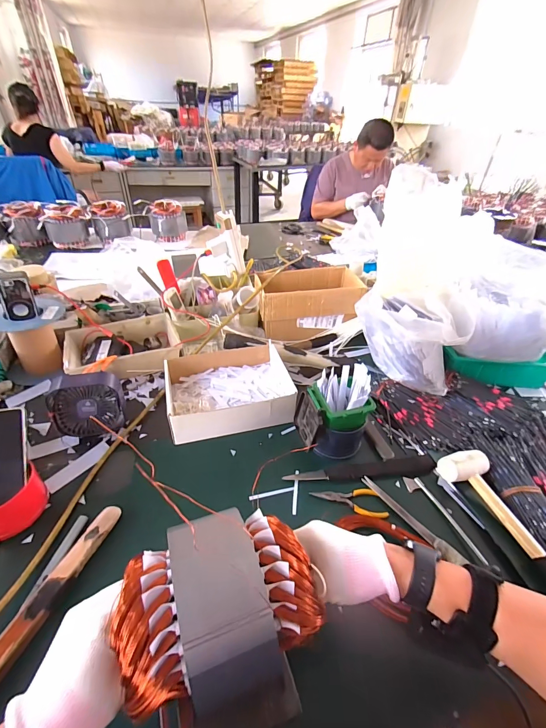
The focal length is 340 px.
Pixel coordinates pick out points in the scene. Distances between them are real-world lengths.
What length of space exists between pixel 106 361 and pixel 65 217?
0.96 metres

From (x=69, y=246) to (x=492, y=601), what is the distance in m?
1.69

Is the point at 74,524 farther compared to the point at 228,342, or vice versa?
the point at 228,342

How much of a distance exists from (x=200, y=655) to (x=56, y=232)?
158.9 cm

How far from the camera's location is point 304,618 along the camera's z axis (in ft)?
0.97

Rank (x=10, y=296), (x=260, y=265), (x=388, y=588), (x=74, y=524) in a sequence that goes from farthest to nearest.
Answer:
(x=260, y=265) → (x=10, y=296) → (x=74, y=524) → (x=388, y=588)

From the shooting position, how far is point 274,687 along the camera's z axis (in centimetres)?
35.3

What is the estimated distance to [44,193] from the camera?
228.5cm

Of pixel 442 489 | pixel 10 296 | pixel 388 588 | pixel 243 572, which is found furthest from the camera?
pixel 10 296

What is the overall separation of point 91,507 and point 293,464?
1.097ft

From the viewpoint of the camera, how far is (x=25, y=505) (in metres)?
0.49

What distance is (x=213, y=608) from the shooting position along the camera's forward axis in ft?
0.88

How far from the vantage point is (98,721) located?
26.2 centimetres

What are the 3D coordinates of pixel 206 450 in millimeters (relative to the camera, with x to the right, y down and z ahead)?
(-125, 161, 628)

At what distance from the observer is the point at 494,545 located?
506 mm

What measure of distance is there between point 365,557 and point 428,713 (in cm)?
21.9

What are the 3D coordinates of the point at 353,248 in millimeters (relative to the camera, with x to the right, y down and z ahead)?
(341, -490, 1431)

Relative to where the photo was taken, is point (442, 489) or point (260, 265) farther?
point (260, 265)

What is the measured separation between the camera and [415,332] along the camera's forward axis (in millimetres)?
671

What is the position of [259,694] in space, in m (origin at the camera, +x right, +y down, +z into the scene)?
(-0.014, 0.342, 0.348)

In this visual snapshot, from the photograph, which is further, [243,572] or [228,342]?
[228,342]

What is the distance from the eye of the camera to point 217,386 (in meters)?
0.71

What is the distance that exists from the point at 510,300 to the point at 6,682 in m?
0.96
